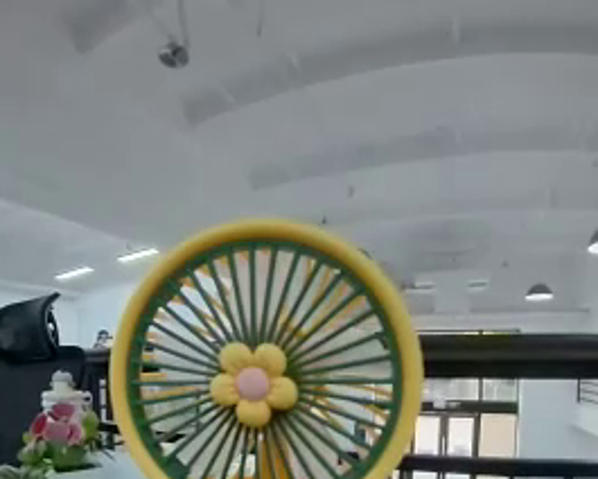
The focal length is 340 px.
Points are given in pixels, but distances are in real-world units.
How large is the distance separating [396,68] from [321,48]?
690 mm

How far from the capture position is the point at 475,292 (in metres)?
5.71

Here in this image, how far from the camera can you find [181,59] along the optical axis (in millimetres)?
2094

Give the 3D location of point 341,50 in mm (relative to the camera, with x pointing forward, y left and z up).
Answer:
(3081, -380, 1680)

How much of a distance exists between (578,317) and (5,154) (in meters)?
7.71

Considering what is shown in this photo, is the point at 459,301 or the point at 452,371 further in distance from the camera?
the point at 459,301

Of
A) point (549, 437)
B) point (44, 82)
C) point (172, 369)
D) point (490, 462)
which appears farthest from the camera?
point (549, 437)

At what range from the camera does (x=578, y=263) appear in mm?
5102

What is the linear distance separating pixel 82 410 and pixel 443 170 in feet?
15.26

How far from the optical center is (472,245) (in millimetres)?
5651

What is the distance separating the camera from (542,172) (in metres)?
4.06

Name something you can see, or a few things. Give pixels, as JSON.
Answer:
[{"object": "fan", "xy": [265, 382]}]

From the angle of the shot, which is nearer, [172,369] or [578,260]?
[172,369]

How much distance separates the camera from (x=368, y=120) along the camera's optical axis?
3.88 metres

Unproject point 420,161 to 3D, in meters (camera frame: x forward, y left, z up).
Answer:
(4.244, -1.458, 0.986)

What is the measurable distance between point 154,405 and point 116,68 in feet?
11.60

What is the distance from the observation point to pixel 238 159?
14.559 ft

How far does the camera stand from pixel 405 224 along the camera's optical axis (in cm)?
542.6
